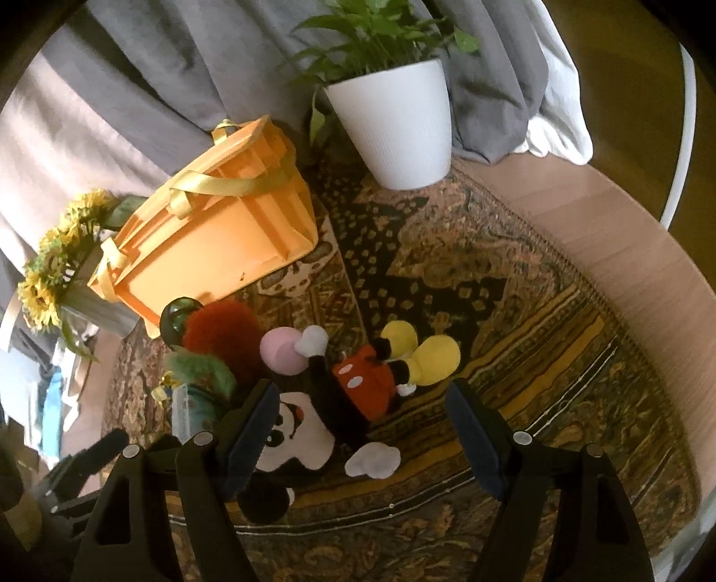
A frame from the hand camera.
Please report the distance between the lens and the point at 424,106.
Answer: 225 mm.
Please report the distance between the lens and the point at 144,228.
Answer: 207 mm.
am i right that the point at 148,324 is further from camera than the point at 229,308
Answer yes or no.
Answer: Yes.
How far away from the viewer does the point at 459,508 sit?
Answer: 125 mm.
what is distance of the point at 504,341 to the camera
Answer: 175 mm.
How much distance separates the camera from the point at 324,186?
Answer: 386 mm.
